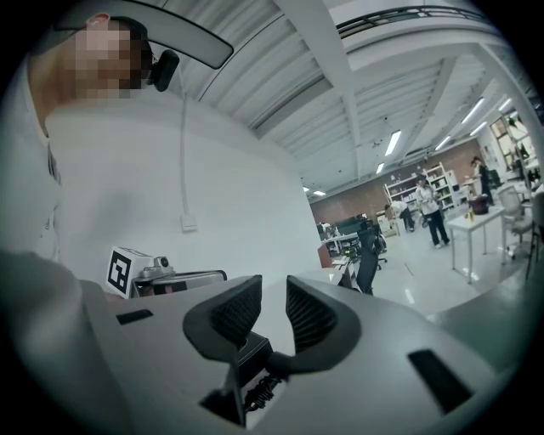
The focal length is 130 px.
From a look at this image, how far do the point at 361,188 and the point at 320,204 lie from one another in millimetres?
1778

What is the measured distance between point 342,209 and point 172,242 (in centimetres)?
539.0

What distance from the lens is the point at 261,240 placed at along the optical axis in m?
1.07

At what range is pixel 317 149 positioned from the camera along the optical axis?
8.211 ft

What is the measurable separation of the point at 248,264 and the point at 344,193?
499.9 cm

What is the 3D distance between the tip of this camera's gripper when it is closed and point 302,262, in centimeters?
148.7

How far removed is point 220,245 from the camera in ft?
2.52

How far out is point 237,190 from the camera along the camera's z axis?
102.9 centimetres

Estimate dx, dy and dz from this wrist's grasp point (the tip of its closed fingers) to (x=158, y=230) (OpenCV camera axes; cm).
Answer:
(-57.4, 2.3, 40.6)

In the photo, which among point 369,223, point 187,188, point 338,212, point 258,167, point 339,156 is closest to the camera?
point 187,188

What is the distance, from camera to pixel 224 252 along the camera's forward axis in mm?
773

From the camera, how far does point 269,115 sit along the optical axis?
4.606 ft

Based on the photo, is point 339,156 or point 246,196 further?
point 339,156

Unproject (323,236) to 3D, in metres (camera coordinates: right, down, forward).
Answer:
(1.626, 0.696, 4.049)

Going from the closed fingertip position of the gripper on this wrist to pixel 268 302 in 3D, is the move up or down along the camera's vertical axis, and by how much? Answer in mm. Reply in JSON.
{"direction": "down", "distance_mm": 521}

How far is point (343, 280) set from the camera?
1509 mm

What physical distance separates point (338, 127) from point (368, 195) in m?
3.46

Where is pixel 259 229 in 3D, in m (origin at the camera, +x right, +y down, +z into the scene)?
(-0.125, 0.122, 1.087)

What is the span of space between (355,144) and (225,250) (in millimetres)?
3063

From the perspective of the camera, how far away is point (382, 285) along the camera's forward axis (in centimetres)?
166.8

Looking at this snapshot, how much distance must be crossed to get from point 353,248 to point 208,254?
3726 mm

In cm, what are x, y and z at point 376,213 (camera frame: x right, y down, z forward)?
(387.0, -7.3, 407.3)

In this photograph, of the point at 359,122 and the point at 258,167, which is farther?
the point at 359,122

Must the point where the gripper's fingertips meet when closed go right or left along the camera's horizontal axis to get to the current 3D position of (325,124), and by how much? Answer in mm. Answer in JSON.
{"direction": "right", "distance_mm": 856}

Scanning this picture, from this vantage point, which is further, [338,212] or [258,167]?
[338,212]

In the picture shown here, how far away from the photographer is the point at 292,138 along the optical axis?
202.4 cm

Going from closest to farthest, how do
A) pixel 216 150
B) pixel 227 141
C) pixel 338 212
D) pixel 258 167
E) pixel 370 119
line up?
pixel 216 150 → pixel 227 141 → pixel 258 167 → pixel 370 119 → pixel 338 212
